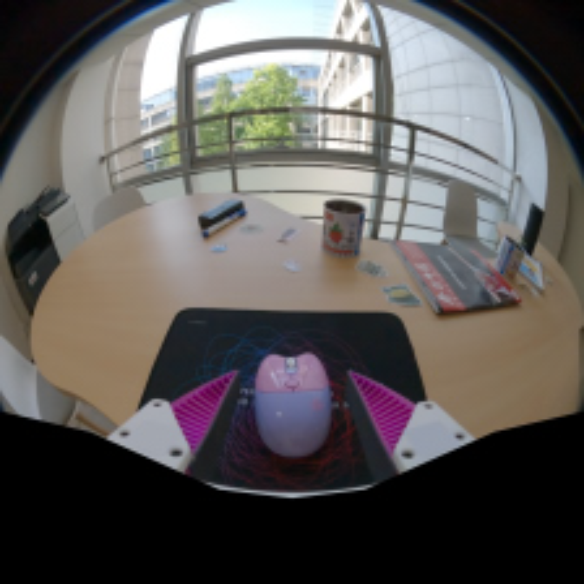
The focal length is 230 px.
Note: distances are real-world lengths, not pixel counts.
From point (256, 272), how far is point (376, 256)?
21.6 cm

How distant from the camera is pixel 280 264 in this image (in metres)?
0.374

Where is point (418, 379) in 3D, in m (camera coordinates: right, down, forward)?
(0.136, 0.095, 0.206)

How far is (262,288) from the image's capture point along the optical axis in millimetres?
328

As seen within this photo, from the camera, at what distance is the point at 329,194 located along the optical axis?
5.241 feet

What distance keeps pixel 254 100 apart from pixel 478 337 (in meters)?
1.761

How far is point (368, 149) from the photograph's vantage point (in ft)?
4.567

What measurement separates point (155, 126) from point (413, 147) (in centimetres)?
207.2

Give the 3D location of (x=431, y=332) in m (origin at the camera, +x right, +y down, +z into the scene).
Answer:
(0.183, 0.054, 0.257)

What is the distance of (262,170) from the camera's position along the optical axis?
1499mm

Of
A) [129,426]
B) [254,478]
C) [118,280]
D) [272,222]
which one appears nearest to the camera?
[129,426]

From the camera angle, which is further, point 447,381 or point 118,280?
point 118,280

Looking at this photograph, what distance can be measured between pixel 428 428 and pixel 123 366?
1.003ft

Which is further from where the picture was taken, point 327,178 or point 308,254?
point 327,178

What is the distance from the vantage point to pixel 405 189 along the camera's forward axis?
1454 millimetres

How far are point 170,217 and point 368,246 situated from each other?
0.550 m

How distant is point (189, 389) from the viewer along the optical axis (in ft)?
0.656

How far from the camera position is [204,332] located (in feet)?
0.850

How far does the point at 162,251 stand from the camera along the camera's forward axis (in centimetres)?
42.4

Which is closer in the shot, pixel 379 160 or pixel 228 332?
pixel 228 332

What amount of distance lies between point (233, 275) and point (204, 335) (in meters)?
0.125

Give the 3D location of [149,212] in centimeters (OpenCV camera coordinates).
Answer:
(-50.6, -28.0, 65.8)

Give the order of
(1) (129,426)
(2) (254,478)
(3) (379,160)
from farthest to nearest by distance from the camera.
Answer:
(3) (379,160) → (2) (254,478) → (1) (129,426)
